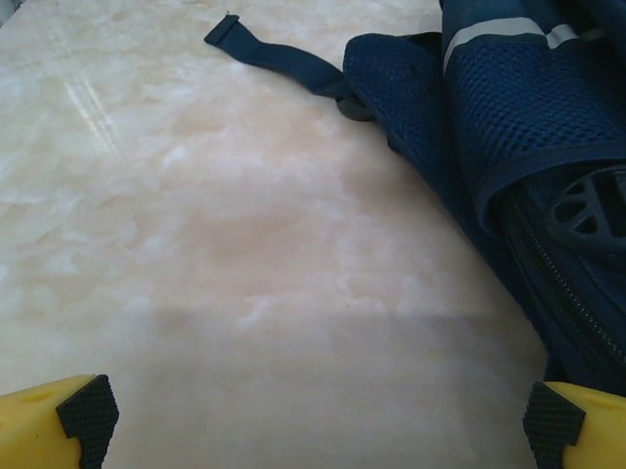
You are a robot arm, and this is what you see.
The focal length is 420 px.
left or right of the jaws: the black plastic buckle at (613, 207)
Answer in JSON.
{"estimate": "right"}

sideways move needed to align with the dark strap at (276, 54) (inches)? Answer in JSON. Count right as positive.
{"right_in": -1.1}

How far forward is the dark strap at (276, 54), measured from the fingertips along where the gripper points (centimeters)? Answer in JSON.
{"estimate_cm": 22.5}

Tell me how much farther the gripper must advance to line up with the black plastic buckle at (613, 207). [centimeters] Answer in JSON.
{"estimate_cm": 3.7}

